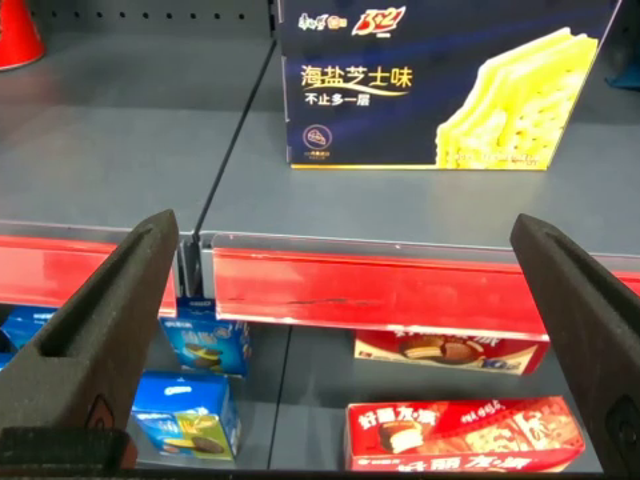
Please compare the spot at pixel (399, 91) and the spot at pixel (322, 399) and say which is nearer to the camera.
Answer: The spot at pixel (399, 91)
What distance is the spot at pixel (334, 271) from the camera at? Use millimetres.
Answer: Roughly 222mm
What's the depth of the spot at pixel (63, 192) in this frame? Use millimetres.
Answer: Roughly 259mm
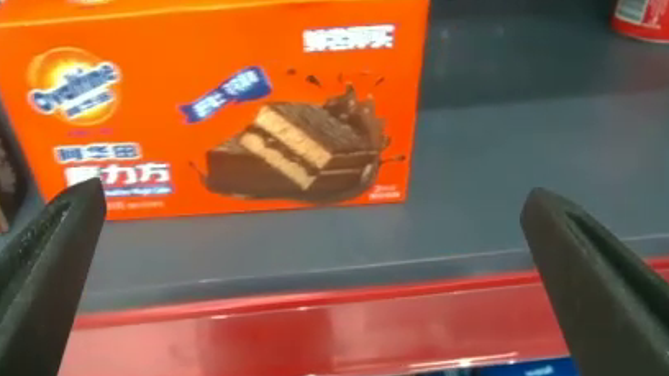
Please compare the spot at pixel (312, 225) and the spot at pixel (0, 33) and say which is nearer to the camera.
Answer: The spot at pixel (0, 33)
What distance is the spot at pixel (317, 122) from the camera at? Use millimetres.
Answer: Roughly 235mm
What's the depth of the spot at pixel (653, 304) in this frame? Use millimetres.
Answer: Roughly 97mm
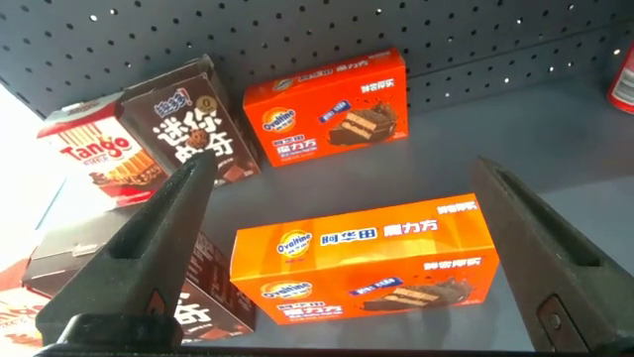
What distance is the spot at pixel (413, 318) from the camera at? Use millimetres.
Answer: Roughly 264mm
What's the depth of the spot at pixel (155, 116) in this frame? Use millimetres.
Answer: Roughly 340mm
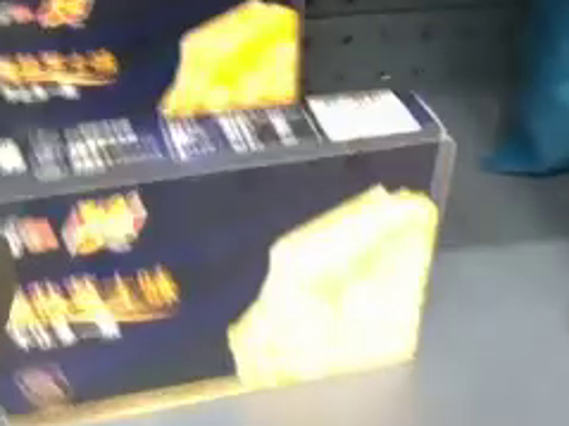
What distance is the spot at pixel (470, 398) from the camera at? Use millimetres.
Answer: Roughly 292mm
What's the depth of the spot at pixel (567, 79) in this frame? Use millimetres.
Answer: Roughly 388mm
